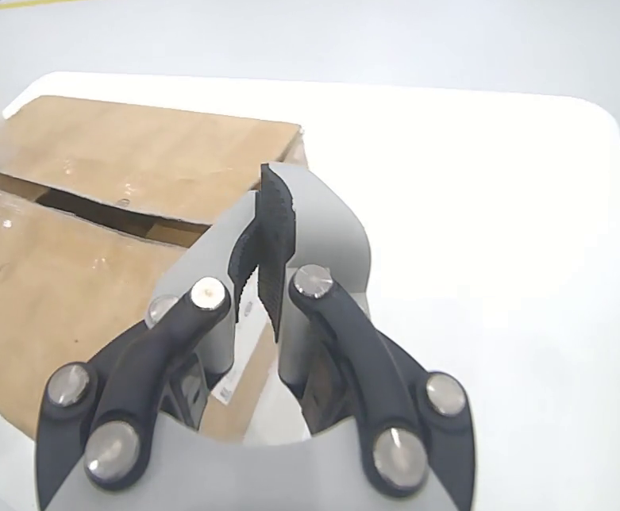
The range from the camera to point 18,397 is 198 mm.
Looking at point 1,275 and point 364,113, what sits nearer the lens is point 1,275.
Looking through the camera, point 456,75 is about 1366 mm away.
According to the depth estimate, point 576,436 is 301 mm from the camera.
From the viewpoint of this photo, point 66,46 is 1980 mm away.
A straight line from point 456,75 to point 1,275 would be 1515 mm long.
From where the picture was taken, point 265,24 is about 1731 mm away.
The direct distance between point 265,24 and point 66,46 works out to 1289 mm.
